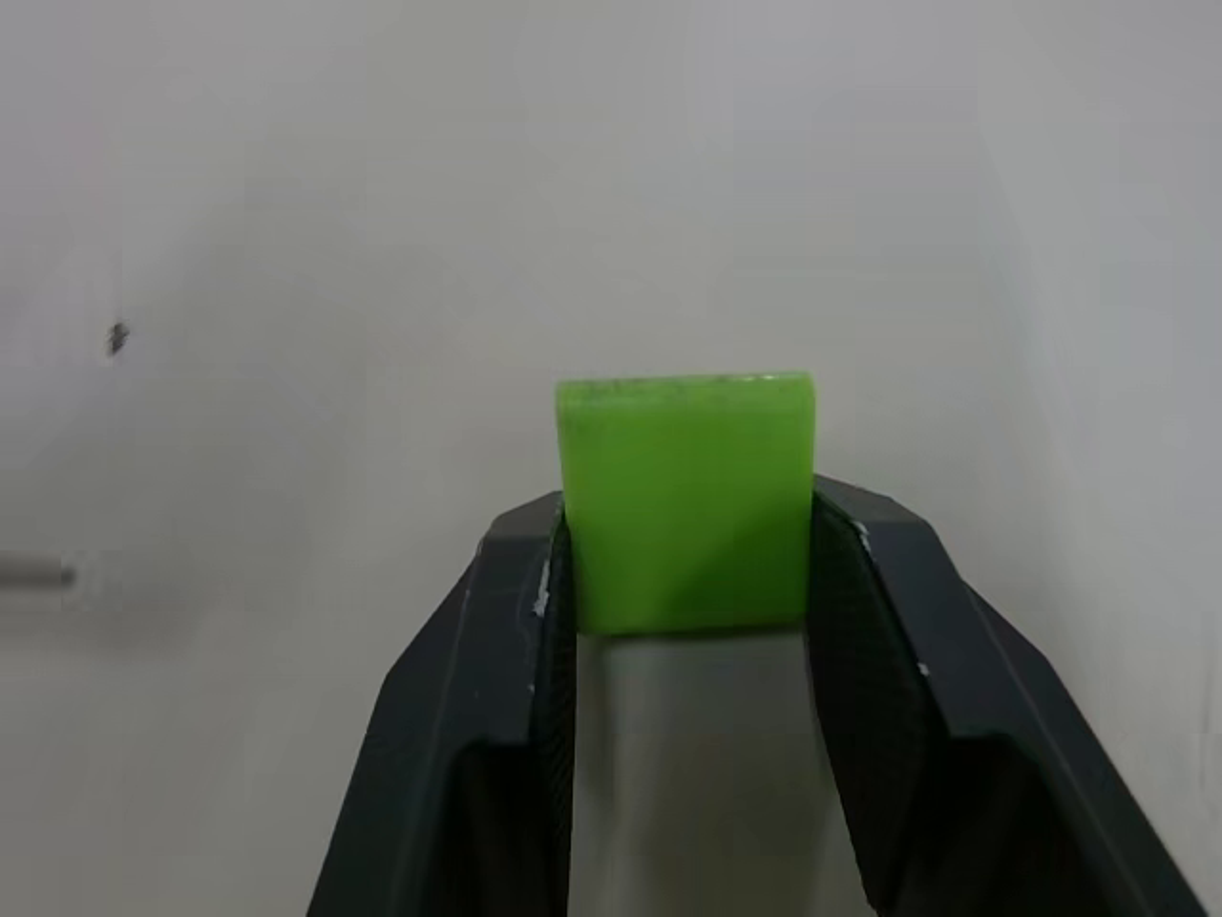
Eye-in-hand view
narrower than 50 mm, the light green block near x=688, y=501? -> Yes.
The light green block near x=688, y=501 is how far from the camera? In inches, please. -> 3 in or so.
